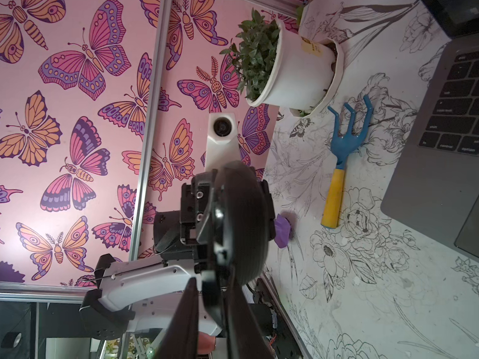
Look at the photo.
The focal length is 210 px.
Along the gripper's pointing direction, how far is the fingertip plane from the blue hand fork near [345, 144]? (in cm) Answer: about 29.4cm
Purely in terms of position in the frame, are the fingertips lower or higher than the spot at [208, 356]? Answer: higher
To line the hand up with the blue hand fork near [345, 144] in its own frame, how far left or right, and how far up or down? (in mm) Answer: right: 242mm / down: 39mm
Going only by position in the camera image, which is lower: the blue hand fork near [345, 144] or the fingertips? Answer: the fingertips
